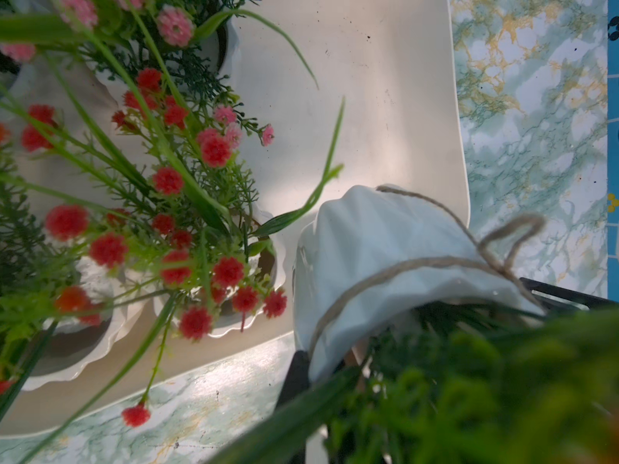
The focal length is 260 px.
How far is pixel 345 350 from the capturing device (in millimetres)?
83

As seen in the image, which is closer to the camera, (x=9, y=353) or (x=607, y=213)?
(x=9, y=353)

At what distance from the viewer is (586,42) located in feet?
1.182

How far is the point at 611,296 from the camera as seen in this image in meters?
0.457

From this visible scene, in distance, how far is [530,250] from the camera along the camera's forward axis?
37.8cm

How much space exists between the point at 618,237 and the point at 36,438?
31.00 inches

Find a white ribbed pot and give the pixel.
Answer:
[378,257]

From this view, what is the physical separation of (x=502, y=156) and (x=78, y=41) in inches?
16.52

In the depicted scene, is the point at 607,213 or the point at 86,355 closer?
the point at 86,355

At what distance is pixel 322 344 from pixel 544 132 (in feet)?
1.498

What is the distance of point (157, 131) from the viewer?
0.292ft

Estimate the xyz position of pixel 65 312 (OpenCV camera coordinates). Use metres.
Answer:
(-0.077, 0.023, 0.084)

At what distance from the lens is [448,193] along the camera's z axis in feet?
0.805

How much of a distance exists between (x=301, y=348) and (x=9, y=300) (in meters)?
0.095

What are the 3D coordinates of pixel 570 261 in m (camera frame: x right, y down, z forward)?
(0.416, 0.045, 0.412)

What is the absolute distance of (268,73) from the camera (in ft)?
0.756

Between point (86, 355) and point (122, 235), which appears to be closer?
point (122, 235)

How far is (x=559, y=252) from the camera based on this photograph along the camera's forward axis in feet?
1.312
